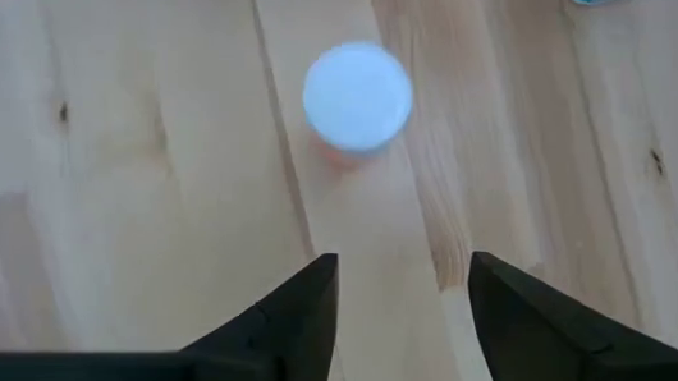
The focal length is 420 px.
Is the small reddish bottle at [356, 96] more than 11 millimeters wide, edge to edge?

Yes.

Estimate the camera's range to the small reddish bottle at [356, 96]. (Unit: mm) A rough figure will do.

99

